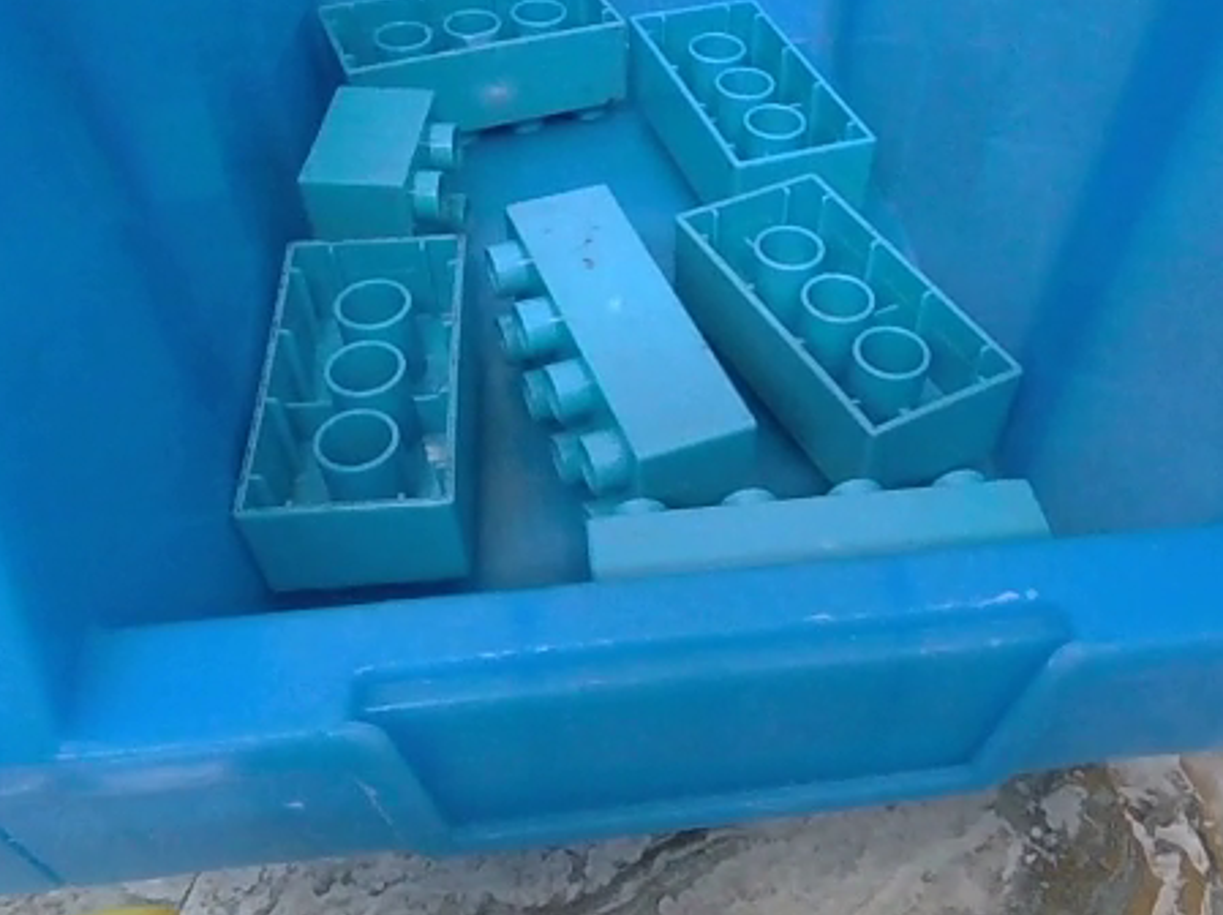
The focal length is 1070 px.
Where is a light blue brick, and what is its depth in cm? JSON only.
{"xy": [524, 47], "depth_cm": 23.7}
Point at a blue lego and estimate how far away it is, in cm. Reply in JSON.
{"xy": [742, 110], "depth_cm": 23.2}
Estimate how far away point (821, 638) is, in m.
0.11
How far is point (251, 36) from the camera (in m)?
0.19
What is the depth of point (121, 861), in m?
0.12
